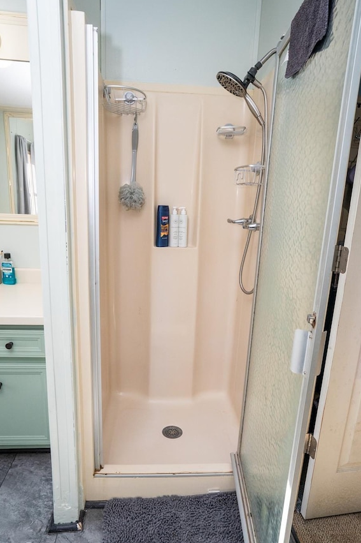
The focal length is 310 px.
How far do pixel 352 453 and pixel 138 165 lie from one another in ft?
5.71

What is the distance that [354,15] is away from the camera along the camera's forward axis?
2.13ft

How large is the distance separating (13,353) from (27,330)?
0.47 ft

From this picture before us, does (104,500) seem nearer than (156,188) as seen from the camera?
Yes

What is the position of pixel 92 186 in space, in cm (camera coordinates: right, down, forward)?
(-33, -31, 114)

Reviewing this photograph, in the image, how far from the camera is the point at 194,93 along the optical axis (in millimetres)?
1704

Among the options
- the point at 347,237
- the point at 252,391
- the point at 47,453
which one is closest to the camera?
the point at 347,237

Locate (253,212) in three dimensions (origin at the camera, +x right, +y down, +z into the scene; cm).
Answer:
(38, -31, 162)

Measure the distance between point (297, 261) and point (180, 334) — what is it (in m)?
1.14

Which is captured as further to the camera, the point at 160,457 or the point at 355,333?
the point at 160,457

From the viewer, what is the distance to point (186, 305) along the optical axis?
191 cm

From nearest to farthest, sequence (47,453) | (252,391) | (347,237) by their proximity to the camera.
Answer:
(347,237)
(252,391)
(47,453)

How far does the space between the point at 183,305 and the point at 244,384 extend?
622 mm

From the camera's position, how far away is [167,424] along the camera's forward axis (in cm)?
179

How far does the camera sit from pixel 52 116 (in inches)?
38.7

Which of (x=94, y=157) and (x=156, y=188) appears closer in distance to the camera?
(x=94, y=157)

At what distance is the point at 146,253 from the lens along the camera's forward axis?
184cm

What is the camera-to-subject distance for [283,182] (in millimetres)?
1093

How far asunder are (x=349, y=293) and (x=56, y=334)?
109cm

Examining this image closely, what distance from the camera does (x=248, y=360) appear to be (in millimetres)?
1416

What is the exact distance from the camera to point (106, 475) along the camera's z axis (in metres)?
1.36

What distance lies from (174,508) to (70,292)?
1068mm

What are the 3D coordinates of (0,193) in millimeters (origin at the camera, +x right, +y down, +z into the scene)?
(-1004, -435, 1700)
